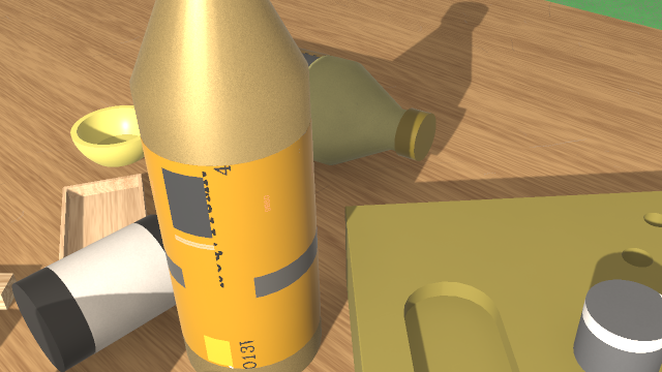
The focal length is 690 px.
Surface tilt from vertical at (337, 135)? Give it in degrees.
2°.

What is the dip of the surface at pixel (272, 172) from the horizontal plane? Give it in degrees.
90°.

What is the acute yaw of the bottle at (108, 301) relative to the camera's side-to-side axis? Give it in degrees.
44°.

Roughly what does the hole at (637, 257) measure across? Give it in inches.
0.5 in.

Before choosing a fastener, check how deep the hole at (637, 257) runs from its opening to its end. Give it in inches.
0.4 in.

